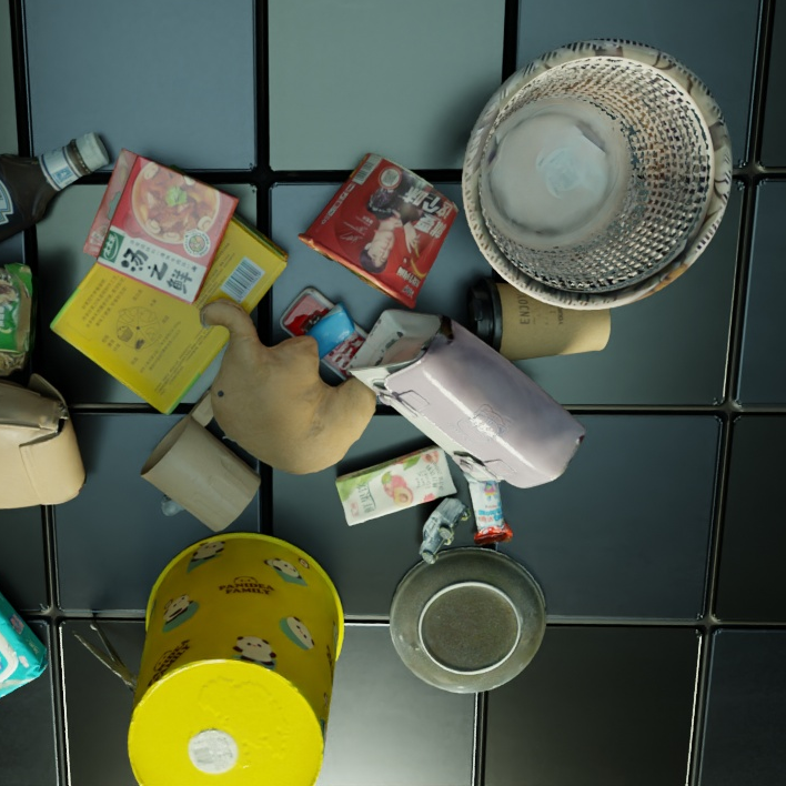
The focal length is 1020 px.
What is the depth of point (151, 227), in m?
0.967
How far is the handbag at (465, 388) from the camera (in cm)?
101.2
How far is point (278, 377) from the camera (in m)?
1.002
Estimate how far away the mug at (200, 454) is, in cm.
110.0
